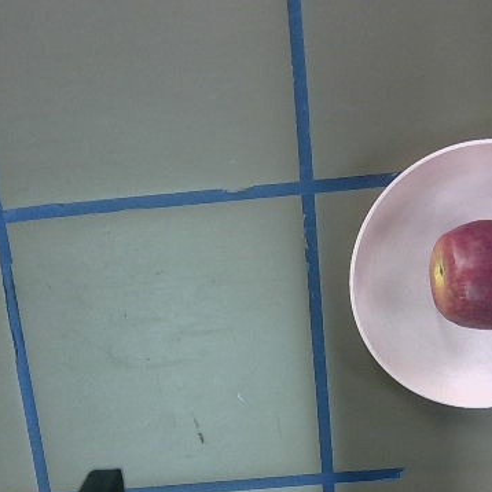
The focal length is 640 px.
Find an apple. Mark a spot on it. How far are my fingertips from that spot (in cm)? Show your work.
Where the fingertips would meet: pixel (317, 483), depth ≈ 15.9 cm
Apple: pixel (487, 261), depth ≈ 41.5 cm
Forward = object depth − fingertip depth = 41.5 − 15.9 = 25.6 cm
Right of the fingertips ≈ 12.8 cm
Down from the fingertips ≈ -8.1 cm
Total distance = √(forward² + right² + down²) = √(25.6² + 12.8² + (-8.1)²) = 29.7 cm
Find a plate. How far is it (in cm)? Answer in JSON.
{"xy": [481, 179], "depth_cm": 46.9}
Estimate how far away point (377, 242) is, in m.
0.476
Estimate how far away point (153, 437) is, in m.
0.526
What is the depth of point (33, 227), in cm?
49.0
